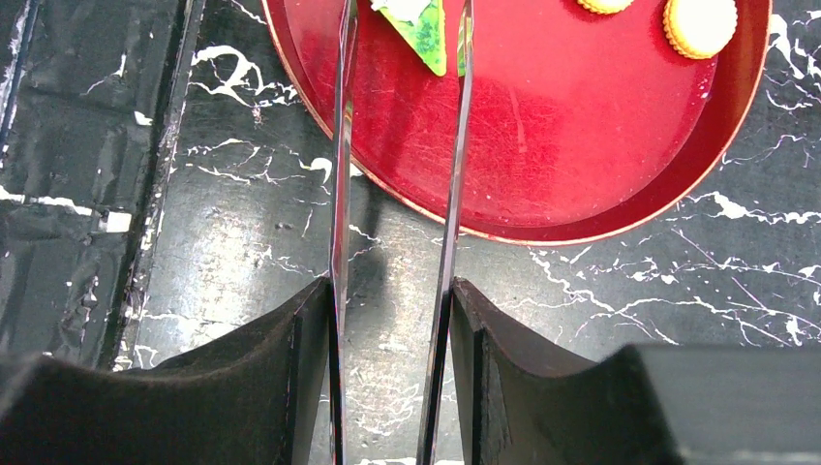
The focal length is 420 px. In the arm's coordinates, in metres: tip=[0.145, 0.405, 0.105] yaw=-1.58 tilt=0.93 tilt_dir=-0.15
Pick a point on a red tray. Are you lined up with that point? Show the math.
Red tray: pixel (608, 116)
Where the gripper would land if lowered vertically: (365, 275)
Offset right in the image ≈ 0.149 m
Offset up in the image ≈ 0.096 m
Image right, in the arm's axes = (cos(yaw), sin(yaw)) = (cos(-1.58), sin(-1.58)) = (-0.009, -1.000)
Image up, in the arm's axes = (-sin(yaw), cos(yaw)) = (1.000, -0.009)
Move = offset right × image right + offset up × image up = 0.149 × (-0.009, -1.000) + 0.096 × (1.000, -0.009) = (0.095, -0.150) m
Target = tip + move = (0.145, 0.405) + (0.095, -0.150) = (0.240, 0.255) m
Length of the move = √(0.095² + (-0.150)²) = 0.178 m
Lined up (within 0.02 m)? 0.178 ≥ 0.02, so no
